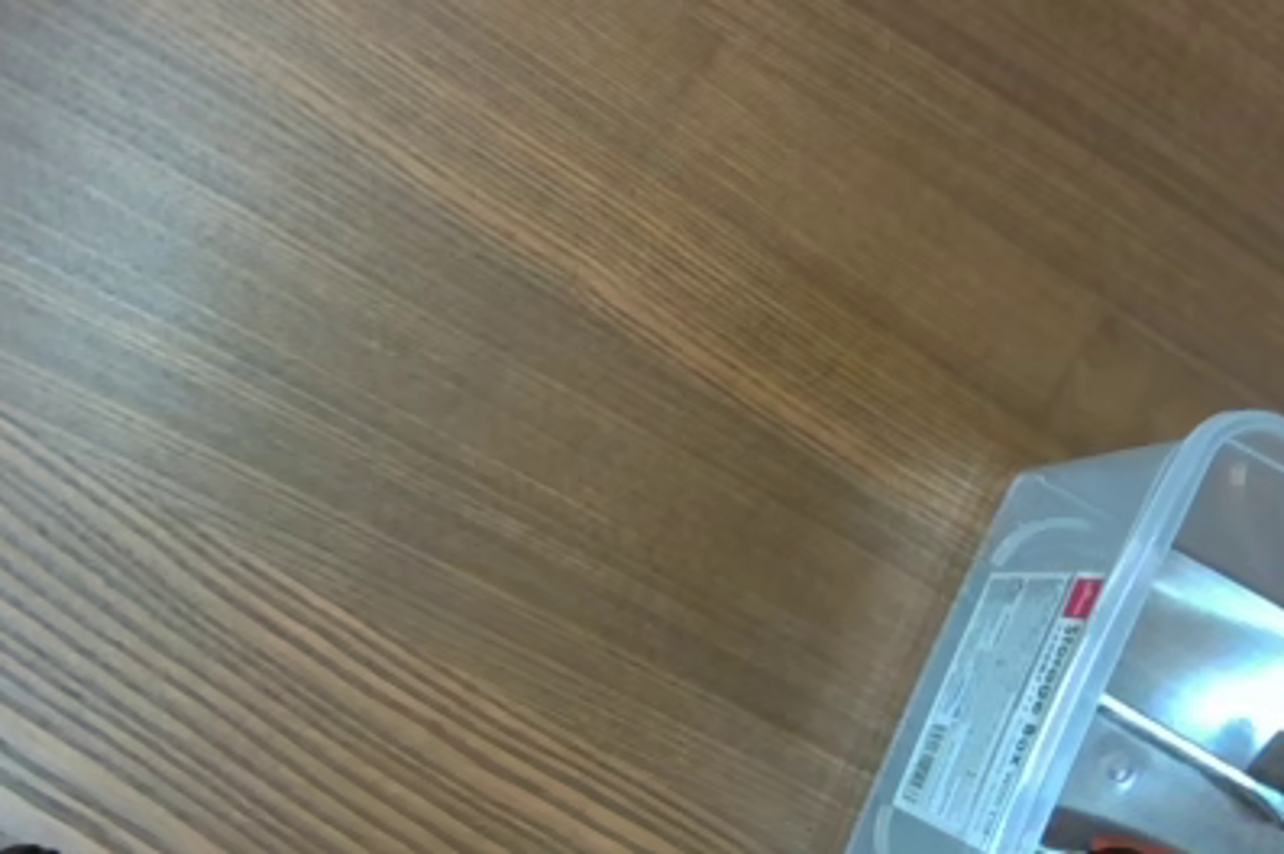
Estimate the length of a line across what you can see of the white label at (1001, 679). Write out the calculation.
Real span ~ 7.8 cm
Opposite edges: (938, 826), (1048, 574)
Span in pixels = sqrt((1048 - 938)**2 + (826 - 574)**2) = 275 px
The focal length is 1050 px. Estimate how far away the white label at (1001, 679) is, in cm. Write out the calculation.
Depth = focal length * real span / span in pixels = 1050 * 7.8 / 275 = 29.8 cm
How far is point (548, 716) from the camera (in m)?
0.33
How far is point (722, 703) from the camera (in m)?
0.34
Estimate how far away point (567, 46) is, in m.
0.33
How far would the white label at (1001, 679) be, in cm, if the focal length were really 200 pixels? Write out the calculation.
Depth = focal length * real span / span in pixels = 200 * 7.8 / 275 = 5.7 cm
